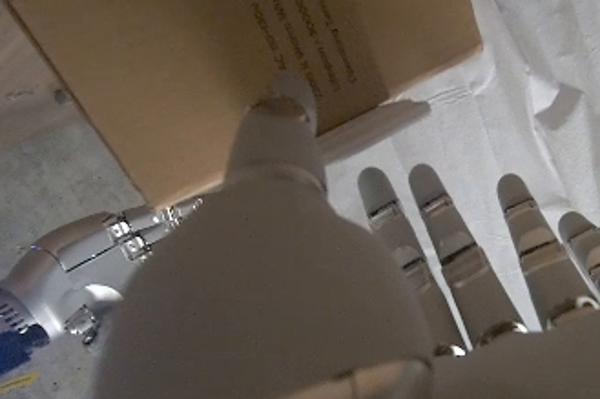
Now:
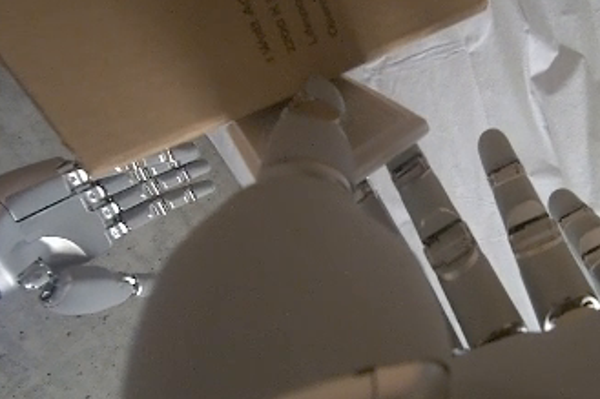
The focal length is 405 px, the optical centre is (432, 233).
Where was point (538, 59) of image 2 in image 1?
[541, 97]
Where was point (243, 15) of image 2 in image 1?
[278, 70]
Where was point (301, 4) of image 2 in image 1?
[325, 59]
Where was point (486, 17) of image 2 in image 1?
[487, 61]
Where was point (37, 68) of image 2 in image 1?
[114, 122]
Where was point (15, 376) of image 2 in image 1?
out of view
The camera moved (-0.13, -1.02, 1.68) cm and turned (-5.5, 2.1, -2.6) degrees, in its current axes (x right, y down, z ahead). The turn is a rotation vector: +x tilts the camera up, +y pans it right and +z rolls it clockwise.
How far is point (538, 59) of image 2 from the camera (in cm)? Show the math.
Match in image 1: (541, 97)
Lens distortion: small, but non-square pixels can throw off triangulation
Depth ≈ 60.2 cm
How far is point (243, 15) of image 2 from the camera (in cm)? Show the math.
Match in image 1: (278, 70)
Lens distortion: small, but non-square pixels can throw off triangulation
Depth ≈ 12.6 cm
